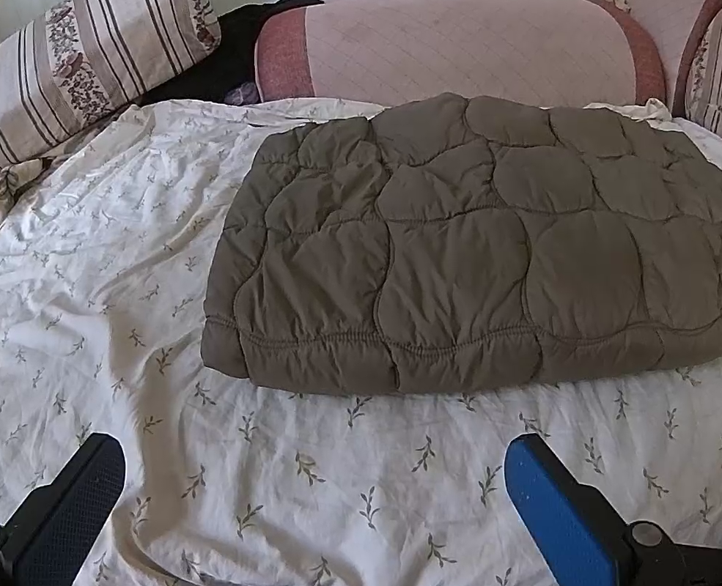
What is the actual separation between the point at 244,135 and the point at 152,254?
32.3 cm

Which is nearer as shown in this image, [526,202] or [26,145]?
[526,202]

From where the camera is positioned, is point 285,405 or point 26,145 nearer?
point 285,405

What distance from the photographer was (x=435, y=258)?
0.304 m

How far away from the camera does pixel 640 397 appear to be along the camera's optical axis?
0.295m

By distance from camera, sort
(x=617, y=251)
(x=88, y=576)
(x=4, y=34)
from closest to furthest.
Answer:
(x=88, y=576) < (x=617, y=251) < (x=4, y=34)

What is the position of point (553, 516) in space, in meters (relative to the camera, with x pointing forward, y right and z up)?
(0.083, 0.043, -0.048)

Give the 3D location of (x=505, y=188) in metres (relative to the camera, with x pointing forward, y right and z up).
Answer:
(0.335, 0.114, 0.082)

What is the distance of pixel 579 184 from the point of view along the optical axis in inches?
13.31

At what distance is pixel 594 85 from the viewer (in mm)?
709

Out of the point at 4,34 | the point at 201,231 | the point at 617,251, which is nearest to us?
the point at 617,251

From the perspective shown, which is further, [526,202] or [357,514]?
[526,202]

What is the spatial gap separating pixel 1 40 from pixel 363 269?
4.247ft

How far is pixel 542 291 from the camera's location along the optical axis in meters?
0.283

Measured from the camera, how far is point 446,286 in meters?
0.292

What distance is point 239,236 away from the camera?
1.153 ft

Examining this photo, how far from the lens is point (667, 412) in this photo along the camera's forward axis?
0.280 meters

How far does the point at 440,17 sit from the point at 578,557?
0.841 meters

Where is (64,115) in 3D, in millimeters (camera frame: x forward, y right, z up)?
(644, -530, 332)

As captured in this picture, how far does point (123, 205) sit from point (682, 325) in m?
0.678

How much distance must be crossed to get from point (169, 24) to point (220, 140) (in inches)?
9.76

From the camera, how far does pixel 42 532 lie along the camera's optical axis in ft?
0.187

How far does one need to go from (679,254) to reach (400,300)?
23.7 cm
